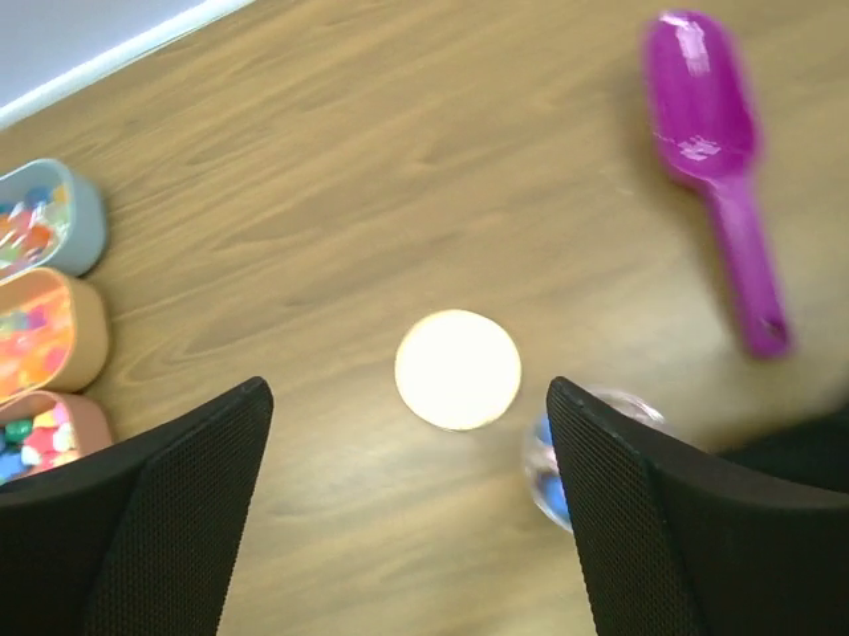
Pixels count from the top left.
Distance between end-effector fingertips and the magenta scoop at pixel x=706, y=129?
Around 30.1 centimetres, I'd say.
